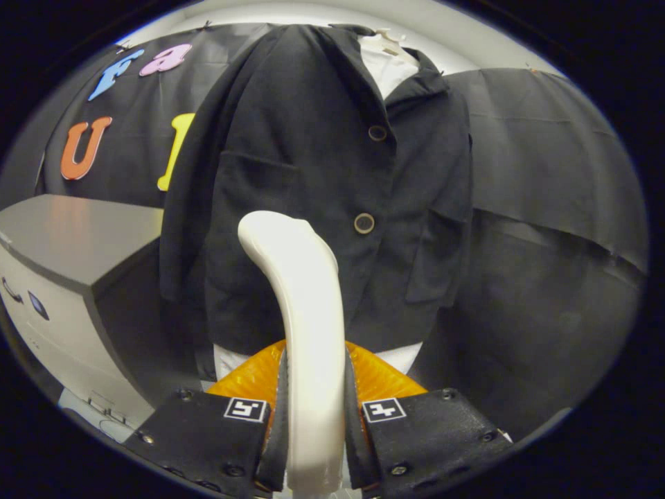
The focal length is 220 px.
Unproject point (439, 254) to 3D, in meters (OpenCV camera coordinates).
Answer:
(0.149, 0.008, 0.286)

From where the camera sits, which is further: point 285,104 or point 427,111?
point 427,111

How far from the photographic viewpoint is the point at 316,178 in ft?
0.693

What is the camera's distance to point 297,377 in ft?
0.300

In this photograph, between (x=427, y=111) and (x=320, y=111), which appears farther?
(x=427, y=111)

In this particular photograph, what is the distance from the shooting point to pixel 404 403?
6.0 cm

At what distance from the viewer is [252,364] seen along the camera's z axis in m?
0.098

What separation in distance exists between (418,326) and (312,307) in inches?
10.11

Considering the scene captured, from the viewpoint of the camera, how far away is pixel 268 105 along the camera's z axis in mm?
181

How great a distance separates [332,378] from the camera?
3.61 inches

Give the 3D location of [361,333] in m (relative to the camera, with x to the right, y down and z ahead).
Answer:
(0.039, 0.122, 0.266)

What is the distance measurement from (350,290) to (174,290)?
207 millimetres

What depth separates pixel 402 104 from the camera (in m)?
0.221

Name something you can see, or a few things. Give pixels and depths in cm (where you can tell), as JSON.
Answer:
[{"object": "white appliance", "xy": [59, 277]}, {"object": "dark jacket", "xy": [315, 181], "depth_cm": 21.2}]

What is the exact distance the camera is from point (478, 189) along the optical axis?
1.720ft

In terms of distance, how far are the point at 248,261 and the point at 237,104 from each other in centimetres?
20.3

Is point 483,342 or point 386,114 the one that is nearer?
point 386,114

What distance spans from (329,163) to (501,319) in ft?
1.967
